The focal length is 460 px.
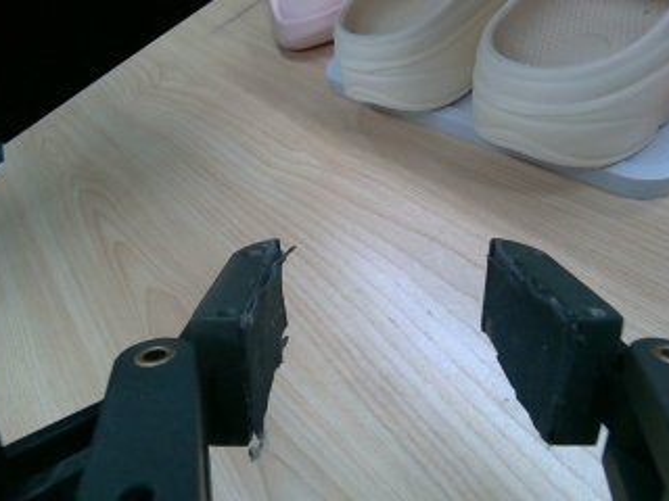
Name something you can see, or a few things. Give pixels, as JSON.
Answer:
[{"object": "beige slippers", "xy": [534, 63]}]

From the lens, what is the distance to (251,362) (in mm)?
74

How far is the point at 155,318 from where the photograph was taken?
10.17 inches

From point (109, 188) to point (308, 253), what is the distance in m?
0.195

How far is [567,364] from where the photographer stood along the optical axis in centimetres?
7.1

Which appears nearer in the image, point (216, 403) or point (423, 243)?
point (216, 403)

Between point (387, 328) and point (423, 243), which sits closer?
point (387, 328)

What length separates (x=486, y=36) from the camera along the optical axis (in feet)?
0.679

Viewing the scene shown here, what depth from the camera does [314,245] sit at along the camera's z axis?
0.252m

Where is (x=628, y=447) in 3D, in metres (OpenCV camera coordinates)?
(0.044, 0.029, 0.066)

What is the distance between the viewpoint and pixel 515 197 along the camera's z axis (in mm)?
228

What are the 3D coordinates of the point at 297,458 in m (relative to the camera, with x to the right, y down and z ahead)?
(-0.015, 0.085, 0.187)

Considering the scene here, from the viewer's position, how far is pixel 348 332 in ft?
0.700

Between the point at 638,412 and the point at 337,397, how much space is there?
0.482ft

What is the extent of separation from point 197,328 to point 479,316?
15.3cm

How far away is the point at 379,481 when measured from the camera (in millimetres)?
172

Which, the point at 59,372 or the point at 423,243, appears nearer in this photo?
the point at 423,243
